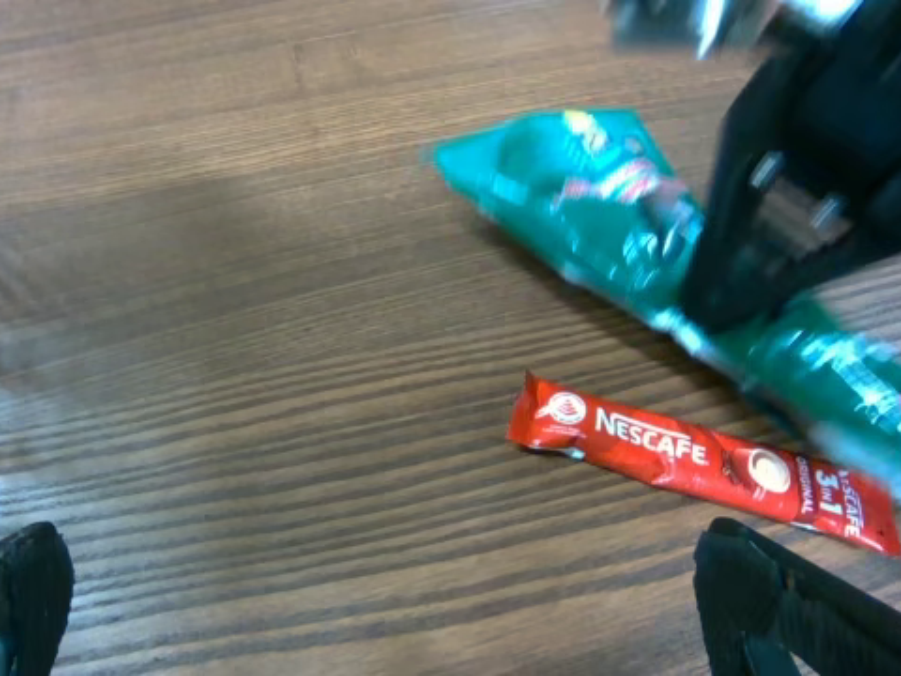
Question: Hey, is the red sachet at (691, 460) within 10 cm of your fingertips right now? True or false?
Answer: false

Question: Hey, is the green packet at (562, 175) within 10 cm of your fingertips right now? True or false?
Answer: false

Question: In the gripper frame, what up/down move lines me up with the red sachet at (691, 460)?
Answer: down by 7.9 cm

